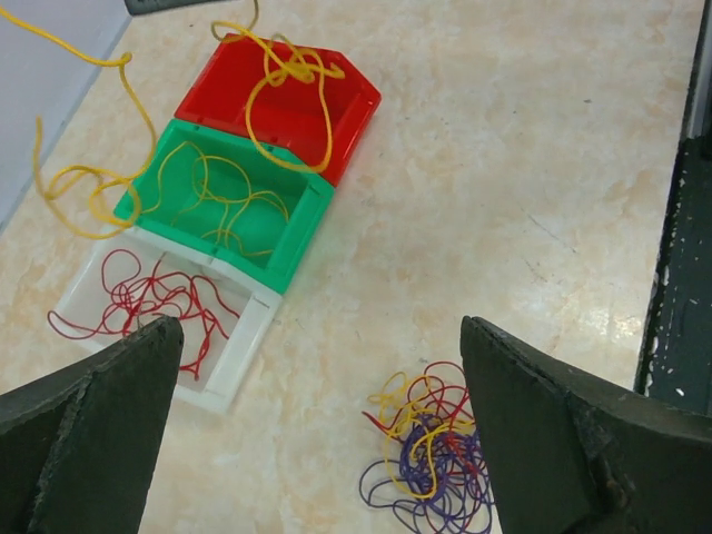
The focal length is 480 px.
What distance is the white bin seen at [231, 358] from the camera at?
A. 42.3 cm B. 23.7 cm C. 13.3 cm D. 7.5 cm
A.

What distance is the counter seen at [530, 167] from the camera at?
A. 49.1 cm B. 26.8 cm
A.

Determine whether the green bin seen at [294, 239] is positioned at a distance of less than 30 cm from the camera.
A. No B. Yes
A.

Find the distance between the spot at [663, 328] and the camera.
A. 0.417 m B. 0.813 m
A.

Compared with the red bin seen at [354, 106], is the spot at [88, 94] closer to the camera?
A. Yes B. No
B.

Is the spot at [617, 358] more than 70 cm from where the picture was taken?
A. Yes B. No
B.

